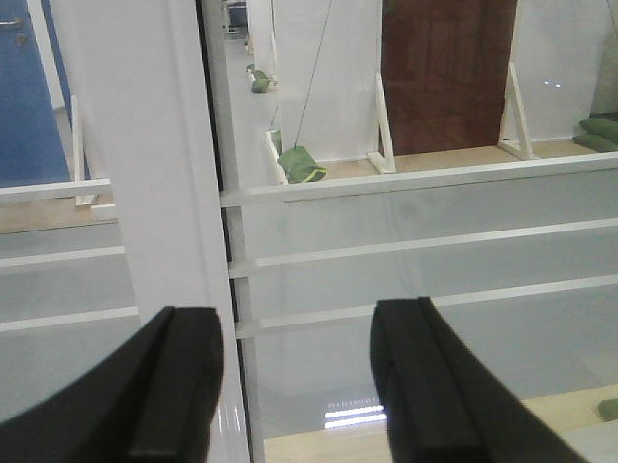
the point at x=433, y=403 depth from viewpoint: 8.1 cm.
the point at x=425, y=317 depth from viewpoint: 10.3 cm.
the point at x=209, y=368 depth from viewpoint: 9.6 cm.
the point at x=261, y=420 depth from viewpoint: 49.2 cm.
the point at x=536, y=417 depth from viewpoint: 8.2 cm.
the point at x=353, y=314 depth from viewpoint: 44.4 cm.
